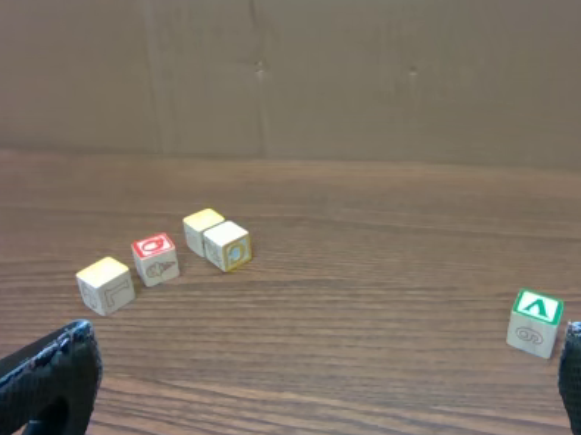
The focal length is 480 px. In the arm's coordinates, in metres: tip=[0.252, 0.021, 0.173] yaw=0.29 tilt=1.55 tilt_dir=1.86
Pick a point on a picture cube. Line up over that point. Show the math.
Picture cube: pixel (228, 246)
Where the gripper would land: below the image
Gap right in the image ≈ -0.089 m
Gap up in the image ≈ 0.277 m
Image right, in the arm's axes = (cos(yaw), sin(yaw)) = (cos(0.29), sin(0.29)) = (0.958, 0.286)
Image up, in the arm's axes = (-sin(yaw), cos(yaw)) = (-0.286, 0.958)
Move = gap right × image right + gap up × image up = -0.089 × (0.958, 0.286) + 0.277 × (-0.286, 0.958) = (-0.164, 0.240) m
New position = tip + move = (0.252, 0.021) + (-0.164, 0.240) = (0.088, 0.261) m
Distance to move = √((-0.164)² + 0.240²) = 0.291 m
Lined up already (within 0.02 m)? 0.291 ≥ 0.02, so no
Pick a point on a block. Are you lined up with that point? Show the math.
Block: pixel (531, 328)
Where the gripper would land: below the image
Gap right in the image ≈ 0.136 m
Gap up in the image ≈ 0.176 m
Image right, in the arm's axes = (cos(yaw), sin(yaw)) = (cos(0.29), sin(0.29)) = (0.958, 0.286)
Image up, in the arm's axes = (-sin(yaw), cos(yaw)) = (-0.286, 0.958)
Move = gap right × image right + gap up × image up = 0.136 × (0.958, 0.286) + 0.176 × (-0.286, 0.958) = (0.080, 0.208) m
New position = tip + move = (0.252, 0.021) + (0.080, 0.208) = (0.332, 0.229) m
Distance to move = √(0.080² + 0.208²) = 0.223 m
Lined up (within 0.02 m)? 0.223 ≥ 0.02, so no
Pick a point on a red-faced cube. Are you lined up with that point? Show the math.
Red-faced cube: pixel (152, 250)
Where the gripper would land: below the image
Gap right in the image ≈ -0.152 m
Gap up in the image ≈ 0.266 m
Image right, in the arm's axes = (cos(yaw), sin(yaw)) = (cos(0.29), sin(0.29)) = (0.958, 0.286)
Image up, in the arm's axes = (-sin(yaw), cos(yaw)) = (-0.286, 0.958)
Move = gap right × image right + gap up × image up = -0.152 × (0.958, 0.286) + 0.266 × (-0.286, 0.958) = (-0.222, 0.211) m
New position = tip + move = (0.252, 0.021) + (-0.222, 0.211) = (0.030, 0.232) m
Distance to move = √((-0.222)² + 0.211²) = 0.306 m
Lined up (within 0.02 m)? 0.306 ≥ 0.02, so no
